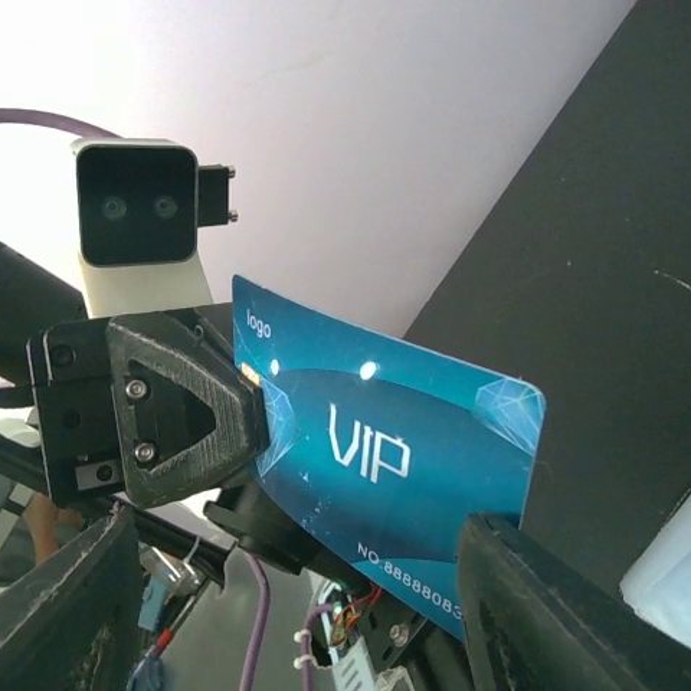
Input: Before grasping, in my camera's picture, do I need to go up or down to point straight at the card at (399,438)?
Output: up
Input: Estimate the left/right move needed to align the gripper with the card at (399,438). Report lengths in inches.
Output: right: 0.7
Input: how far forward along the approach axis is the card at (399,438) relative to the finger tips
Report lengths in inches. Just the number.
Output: 0.5
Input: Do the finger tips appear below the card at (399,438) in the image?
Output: yes
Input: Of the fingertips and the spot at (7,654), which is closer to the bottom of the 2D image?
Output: the spot at (7,654)
